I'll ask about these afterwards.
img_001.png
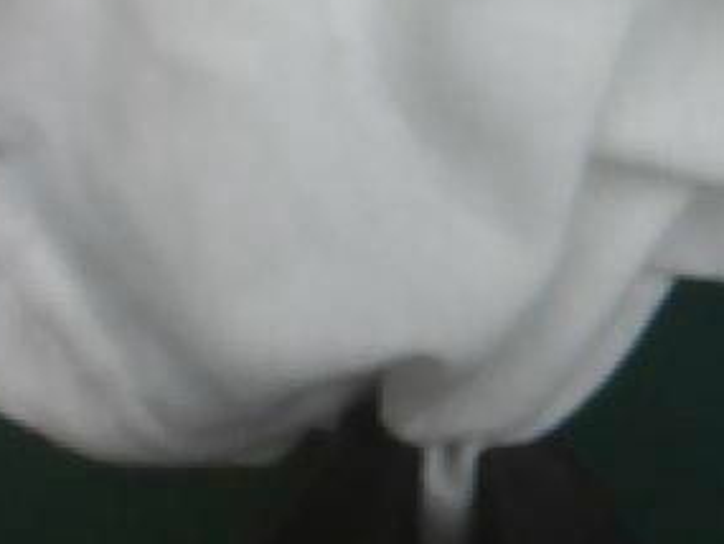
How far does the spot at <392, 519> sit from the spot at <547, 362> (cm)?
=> Roughly 2.2cm in a straight line.
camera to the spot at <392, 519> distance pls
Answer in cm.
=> 9.2cm, roughly.
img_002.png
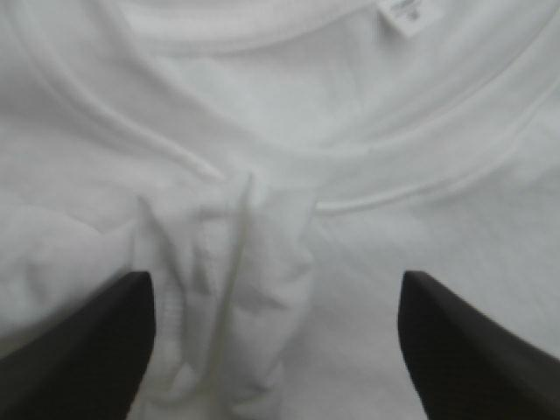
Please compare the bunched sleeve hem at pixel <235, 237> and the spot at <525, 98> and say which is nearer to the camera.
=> I'd say the bunched sleeve hem at pixel <235, 237>.
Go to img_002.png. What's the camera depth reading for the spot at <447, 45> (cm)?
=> 14.0cm.
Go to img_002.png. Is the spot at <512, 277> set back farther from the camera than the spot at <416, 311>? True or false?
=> True
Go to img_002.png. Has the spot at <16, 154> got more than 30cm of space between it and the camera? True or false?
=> False
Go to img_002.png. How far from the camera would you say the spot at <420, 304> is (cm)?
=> Roughly 10.4cm.
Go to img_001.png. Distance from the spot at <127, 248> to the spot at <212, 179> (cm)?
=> Around 1.0cm, point to point.
